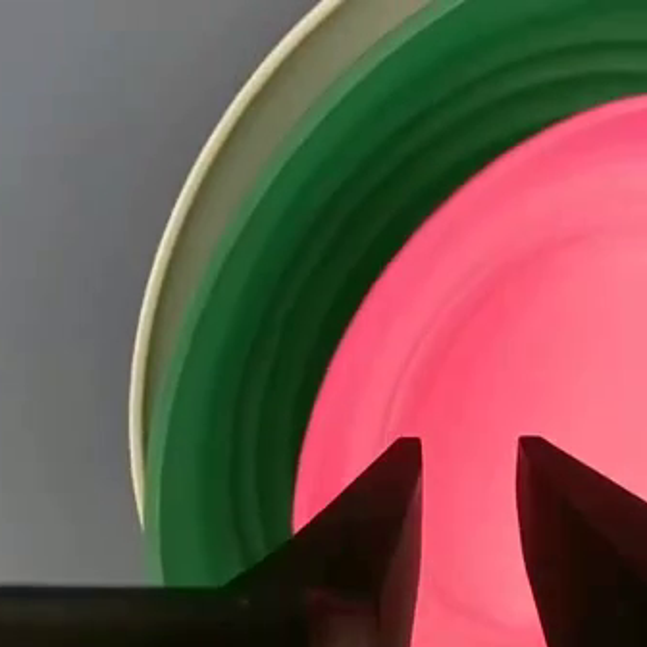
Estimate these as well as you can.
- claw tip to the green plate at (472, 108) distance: 2.9 inches
